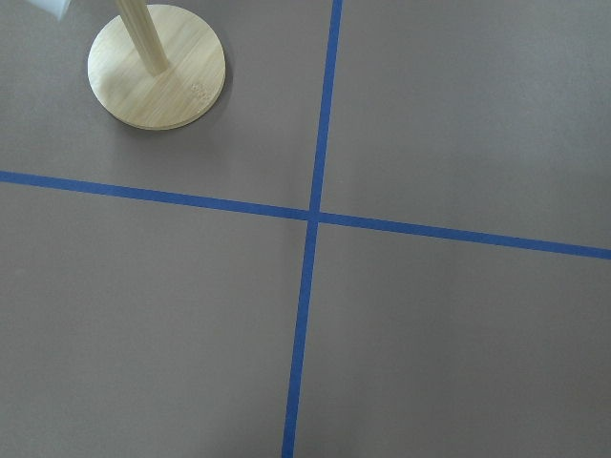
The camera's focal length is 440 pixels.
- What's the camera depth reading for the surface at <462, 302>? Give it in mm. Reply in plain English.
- It's about 418 mm away.
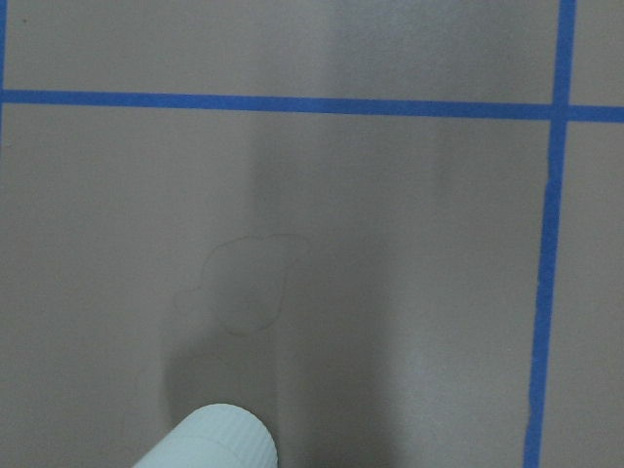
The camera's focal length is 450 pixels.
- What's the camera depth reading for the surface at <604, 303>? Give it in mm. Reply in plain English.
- It's about 285 mm away.
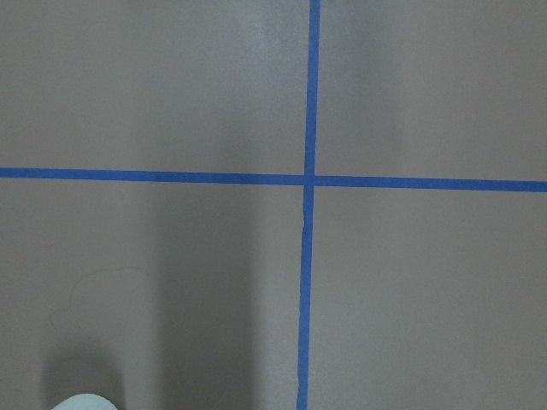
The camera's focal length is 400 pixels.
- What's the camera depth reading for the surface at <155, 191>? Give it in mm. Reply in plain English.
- It's about 389 mm away.
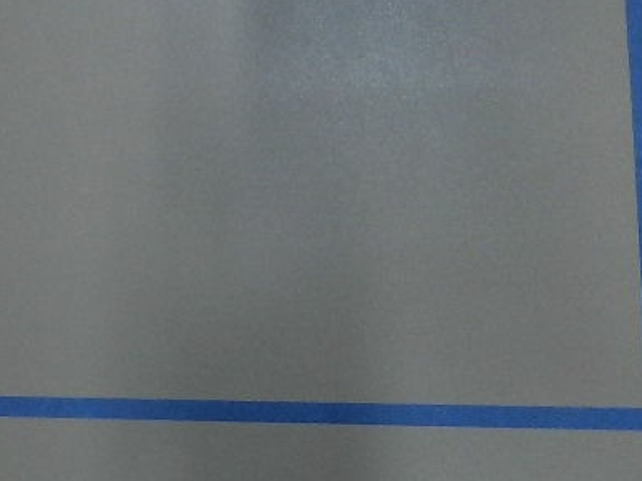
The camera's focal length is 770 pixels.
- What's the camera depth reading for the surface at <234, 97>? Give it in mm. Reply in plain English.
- It's about 392 mm away.
